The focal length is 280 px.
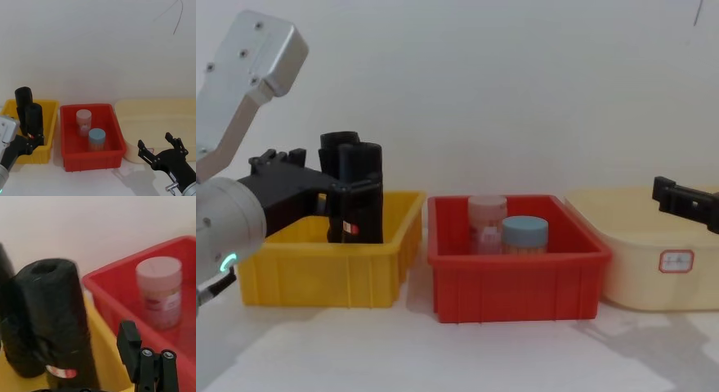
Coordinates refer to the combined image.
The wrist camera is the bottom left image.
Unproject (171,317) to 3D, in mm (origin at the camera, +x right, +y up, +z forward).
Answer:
(94, -31, 381)

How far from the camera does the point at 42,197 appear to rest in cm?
39.6

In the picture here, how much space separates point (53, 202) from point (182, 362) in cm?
28.2

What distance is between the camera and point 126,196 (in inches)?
18.06

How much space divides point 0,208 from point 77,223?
0.396 feet

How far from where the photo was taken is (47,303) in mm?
199

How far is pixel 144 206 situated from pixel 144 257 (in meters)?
0.10

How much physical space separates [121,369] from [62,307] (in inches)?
3.44

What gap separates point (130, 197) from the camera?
46.4 cm

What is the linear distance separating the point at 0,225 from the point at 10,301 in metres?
0.17

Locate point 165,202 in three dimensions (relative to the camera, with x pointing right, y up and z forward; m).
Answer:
(0.111, 0.153, 0.498)

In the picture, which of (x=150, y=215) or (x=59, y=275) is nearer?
(x=59, y=275)

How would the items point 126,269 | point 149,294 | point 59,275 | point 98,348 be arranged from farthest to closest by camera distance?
point 126,269
point 149,294
point 98,348
point 59,275

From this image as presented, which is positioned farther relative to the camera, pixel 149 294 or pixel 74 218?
pixel 74 218

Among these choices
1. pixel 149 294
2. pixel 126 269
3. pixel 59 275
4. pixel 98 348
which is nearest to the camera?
pixel 59 275

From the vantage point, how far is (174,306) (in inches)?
14.69

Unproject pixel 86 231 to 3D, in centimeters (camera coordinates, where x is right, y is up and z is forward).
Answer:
(-1.9, 9.9, 44.9)

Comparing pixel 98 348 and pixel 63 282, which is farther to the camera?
pixel 98 348

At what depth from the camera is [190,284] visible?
0.48 m

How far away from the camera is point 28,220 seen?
399mm

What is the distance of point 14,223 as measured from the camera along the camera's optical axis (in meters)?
0.39

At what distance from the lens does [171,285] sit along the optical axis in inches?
13.87

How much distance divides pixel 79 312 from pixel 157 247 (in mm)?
273
